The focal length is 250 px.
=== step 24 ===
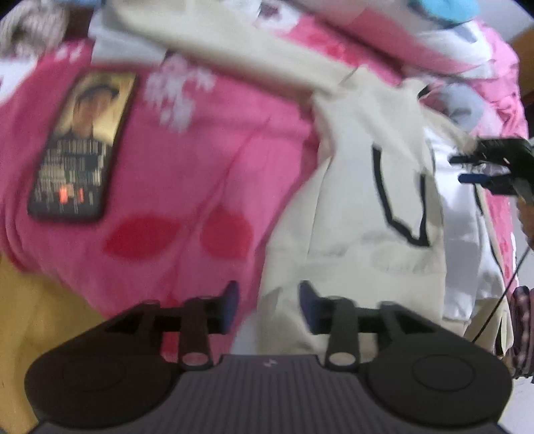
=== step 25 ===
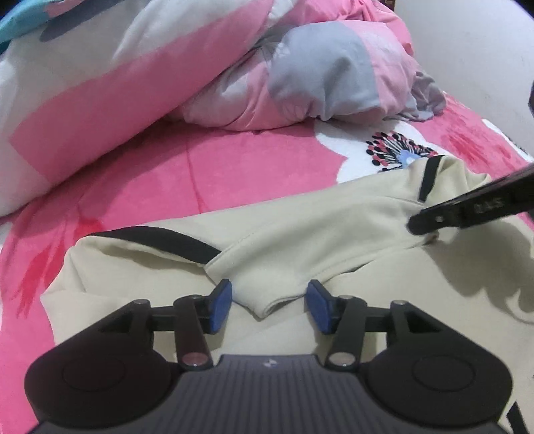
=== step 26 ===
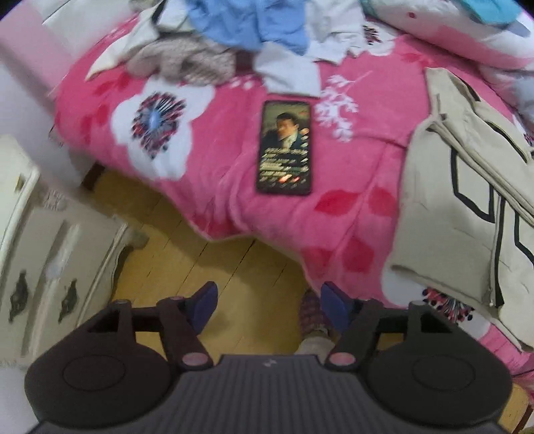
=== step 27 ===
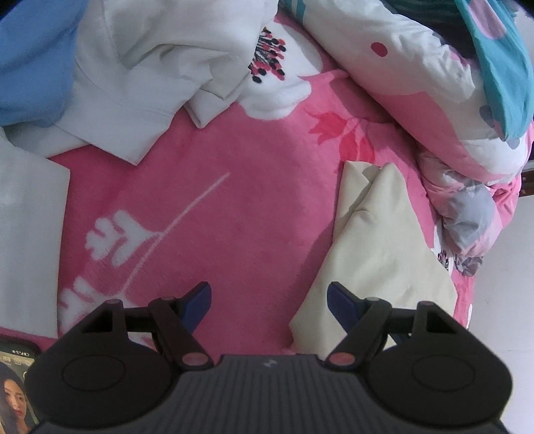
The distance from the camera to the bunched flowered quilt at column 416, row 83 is 21.7 cm.
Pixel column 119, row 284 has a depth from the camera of 12.9 cm.
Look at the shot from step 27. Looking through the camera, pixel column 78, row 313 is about 10.9 cm away.
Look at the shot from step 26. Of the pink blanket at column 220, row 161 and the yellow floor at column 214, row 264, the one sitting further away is the yellow floor.
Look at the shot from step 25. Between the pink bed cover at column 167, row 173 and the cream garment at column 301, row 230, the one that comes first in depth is the cream garment.
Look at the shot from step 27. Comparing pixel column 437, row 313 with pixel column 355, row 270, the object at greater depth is pixel column 355, row 270.
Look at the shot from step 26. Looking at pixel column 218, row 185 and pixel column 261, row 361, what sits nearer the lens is pixel column 261, row 361.
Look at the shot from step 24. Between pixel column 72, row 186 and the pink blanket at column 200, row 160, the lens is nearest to pixel column 72, row 186.
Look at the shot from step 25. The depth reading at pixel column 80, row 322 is 12.3 cm.
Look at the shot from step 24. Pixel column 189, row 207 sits 20.0 cm from the camera.
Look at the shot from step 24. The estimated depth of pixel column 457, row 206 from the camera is 38.4 cm.
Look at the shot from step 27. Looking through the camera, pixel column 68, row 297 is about 10.7 cm away.
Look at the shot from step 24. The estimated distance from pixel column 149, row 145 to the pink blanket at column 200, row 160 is 4.9 cm.
